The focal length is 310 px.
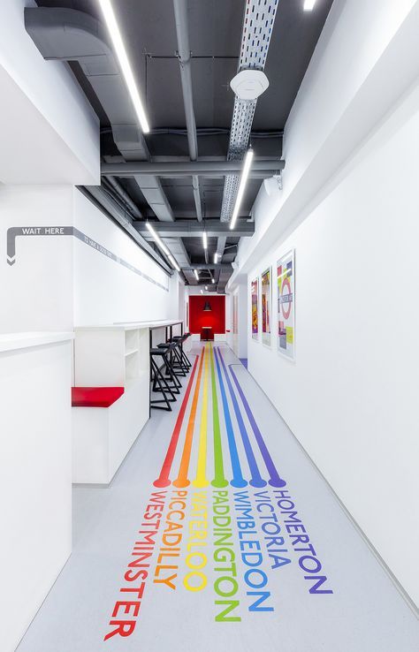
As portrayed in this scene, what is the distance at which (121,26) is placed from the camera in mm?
2398

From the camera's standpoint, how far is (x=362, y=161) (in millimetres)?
2213

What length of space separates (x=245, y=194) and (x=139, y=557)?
18.2 ft

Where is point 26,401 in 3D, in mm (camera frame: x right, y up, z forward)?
(-886, -367, 1505)

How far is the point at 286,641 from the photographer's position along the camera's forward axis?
4.75 ft

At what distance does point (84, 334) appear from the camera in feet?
11.5

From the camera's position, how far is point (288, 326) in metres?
4.23

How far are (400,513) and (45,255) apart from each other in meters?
3.96

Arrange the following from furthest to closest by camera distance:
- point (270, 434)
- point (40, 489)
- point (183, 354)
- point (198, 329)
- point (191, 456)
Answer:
point (198, 329) → point (183, 354) → point (270, 434) → point (191, 456) → point (40, 489)

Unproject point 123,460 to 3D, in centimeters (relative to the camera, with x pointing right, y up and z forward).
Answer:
(-90, -140, 322)

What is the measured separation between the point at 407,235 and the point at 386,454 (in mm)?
1300

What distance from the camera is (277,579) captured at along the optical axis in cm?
178

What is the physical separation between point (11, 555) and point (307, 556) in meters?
1.66

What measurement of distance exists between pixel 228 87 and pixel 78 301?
2.81m

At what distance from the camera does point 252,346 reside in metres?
7.98

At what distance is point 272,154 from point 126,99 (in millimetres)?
1850

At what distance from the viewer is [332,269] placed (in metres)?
2.75

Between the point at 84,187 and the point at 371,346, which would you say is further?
the point at 84,187

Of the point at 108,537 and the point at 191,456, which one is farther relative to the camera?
the point at 191,456

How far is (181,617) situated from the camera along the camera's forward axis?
1553 mm

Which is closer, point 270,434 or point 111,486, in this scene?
point 111,486

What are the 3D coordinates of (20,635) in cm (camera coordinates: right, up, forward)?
(-88, -144, 144)

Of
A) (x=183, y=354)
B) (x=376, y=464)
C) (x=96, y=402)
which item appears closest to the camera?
(x=376, y=464)
